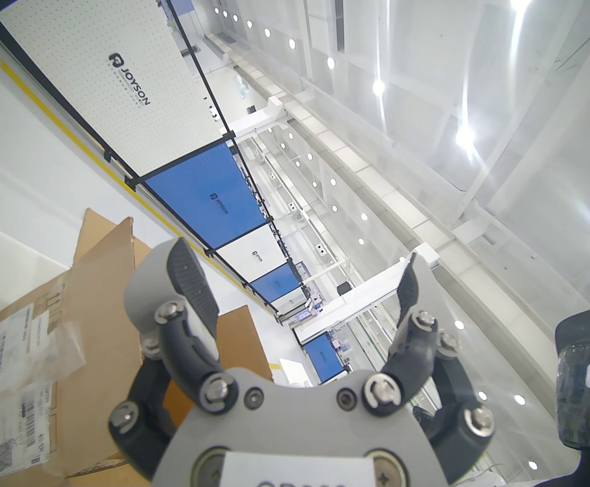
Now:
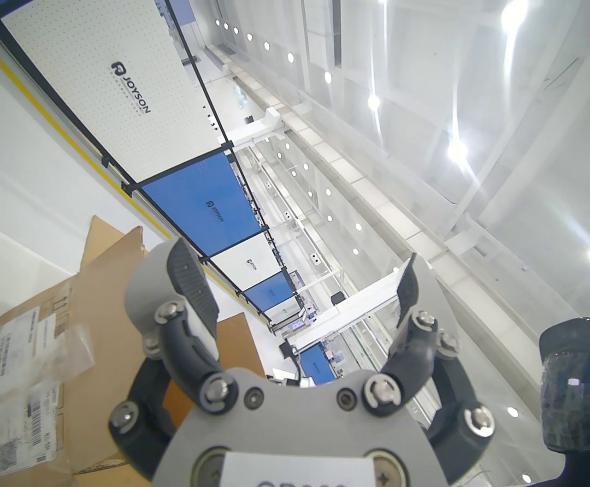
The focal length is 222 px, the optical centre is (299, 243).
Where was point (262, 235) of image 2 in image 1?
[267, 227]
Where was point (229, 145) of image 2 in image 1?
[231, 135]
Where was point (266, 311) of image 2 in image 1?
[273, 302]
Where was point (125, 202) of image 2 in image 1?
[129, 196]
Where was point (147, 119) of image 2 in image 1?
[147, 111]
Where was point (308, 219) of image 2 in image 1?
[313, 210]
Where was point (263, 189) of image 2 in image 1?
[267, 180]
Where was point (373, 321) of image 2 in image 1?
[379, 310]
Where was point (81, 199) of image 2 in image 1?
[85, 195]
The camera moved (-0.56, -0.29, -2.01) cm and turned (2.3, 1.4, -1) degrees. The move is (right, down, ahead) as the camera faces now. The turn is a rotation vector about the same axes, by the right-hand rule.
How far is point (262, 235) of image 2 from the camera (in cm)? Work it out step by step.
Same point in image 1: (267, 227)
Lens distortion: small
Corrected for the turn = (267, 227) rotated by (-2.3, -1.4, 1) degrees = (262, 235)
Disparity in x = 262 - 262 = 0 px, too small to triangulate
Depth ≈ 365.9 cm
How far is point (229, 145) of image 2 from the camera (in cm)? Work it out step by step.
Same point in image 1: (231, 135)
Lens distortion: small
Corrected for the turn = (231, 135) rotated by (-2.3, -1.4, 1) degrees = (228, 144)
Disparity in x = 228 - 229 = -1 px, too small to triangulate
Depth ≈ 235.7 cm
